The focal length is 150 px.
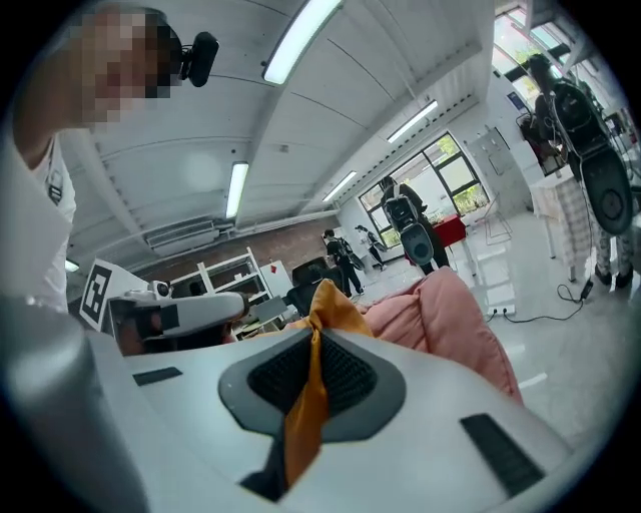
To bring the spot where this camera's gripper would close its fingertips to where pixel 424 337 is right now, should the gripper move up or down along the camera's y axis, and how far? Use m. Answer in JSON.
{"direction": "down", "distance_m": 0.186}

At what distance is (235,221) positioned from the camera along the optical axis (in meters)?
3.049

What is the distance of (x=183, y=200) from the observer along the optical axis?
1871 mm

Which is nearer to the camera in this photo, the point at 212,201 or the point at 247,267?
the point at 212,201

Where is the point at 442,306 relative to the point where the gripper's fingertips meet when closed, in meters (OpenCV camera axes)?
(0.319, 0.083, 0.205)

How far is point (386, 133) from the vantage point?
2.633 meters

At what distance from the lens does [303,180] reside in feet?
10.616

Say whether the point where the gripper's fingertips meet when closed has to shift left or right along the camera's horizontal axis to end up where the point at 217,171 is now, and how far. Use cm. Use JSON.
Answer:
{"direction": "left", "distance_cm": 150.0}

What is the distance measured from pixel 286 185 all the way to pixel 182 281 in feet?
9.207

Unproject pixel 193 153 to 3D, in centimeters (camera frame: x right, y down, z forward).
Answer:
(-154.7, -121.4, 131.7)

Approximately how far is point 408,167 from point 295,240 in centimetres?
400.3

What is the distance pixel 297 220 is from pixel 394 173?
10.863ft

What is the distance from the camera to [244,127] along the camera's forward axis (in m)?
1.402

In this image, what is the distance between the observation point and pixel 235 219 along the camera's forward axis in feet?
9.812

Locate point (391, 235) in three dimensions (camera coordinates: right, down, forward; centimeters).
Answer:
(235.9, -56.2, 472.3)

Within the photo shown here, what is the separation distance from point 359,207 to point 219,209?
4015mm

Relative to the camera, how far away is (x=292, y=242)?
14.210 feet

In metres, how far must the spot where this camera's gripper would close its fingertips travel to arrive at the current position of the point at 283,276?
3.273

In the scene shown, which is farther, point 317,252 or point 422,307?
point 317,252

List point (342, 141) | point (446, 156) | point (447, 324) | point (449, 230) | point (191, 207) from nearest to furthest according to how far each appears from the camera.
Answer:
point (447, 324) → point (449, 230) → point (191, 207) → point (342, 141) → point (446, 156)

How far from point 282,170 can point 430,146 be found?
4.025 meters

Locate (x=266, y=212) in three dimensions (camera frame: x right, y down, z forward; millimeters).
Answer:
(-1396, -1047, 3758)

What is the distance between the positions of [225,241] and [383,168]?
476.3cm

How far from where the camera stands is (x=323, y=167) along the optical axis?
3058 mm

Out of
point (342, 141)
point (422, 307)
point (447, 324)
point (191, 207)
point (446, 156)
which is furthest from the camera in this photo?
point (446, 156)

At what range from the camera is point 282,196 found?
346.7cm

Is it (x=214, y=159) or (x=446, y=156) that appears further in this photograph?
(x=446, y=156)
